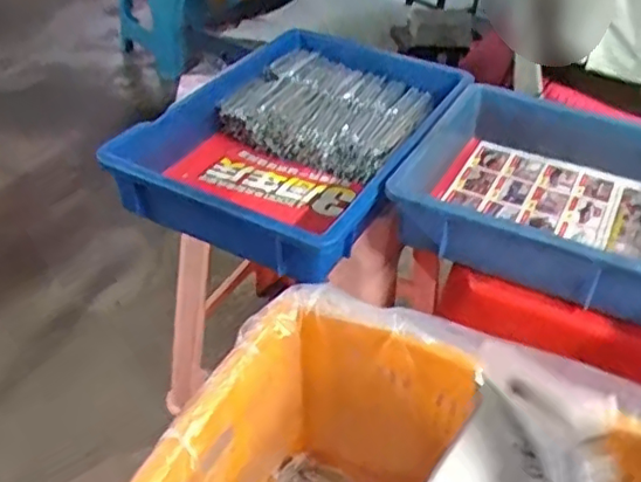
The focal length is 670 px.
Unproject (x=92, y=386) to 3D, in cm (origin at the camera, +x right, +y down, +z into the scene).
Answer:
(-42.2, 27.0, 124.7)

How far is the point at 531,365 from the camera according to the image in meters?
0.521

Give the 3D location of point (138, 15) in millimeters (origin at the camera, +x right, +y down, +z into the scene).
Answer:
(-507, -628, 1876)

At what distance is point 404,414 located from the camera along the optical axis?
592 mm

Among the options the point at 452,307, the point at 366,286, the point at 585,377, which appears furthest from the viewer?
the point at 366,286

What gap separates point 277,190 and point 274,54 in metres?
0.226

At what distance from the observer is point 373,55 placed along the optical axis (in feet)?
3.042

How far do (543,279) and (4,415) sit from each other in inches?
38.64

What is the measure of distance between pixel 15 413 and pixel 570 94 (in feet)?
3.598

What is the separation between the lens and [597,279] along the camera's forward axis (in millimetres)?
611

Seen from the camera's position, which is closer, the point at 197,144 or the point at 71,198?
the point at 197,144

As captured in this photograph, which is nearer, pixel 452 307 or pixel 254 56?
pixel 452 307

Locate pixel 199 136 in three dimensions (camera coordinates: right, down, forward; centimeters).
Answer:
(-15.2, -13.2, 84.5)

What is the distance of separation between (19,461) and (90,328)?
0.921 feet

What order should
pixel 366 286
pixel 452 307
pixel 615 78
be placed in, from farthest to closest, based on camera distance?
pixel 615 78 → pixel 366 286 → pixel 452 307

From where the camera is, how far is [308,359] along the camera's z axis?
574 millimetres

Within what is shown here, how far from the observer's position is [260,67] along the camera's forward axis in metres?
0.882

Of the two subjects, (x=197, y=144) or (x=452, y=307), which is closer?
(x=452, y=307)

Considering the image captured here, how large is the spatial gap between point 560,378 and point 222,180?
1.455ft

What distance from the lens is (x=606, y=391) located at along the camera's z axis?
51.7 cm

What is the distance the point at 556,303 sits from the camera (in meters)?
0.655

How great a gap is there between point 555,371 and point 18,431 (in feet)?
3.367

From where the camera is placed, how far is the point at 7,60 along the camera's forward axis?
1.673 metres
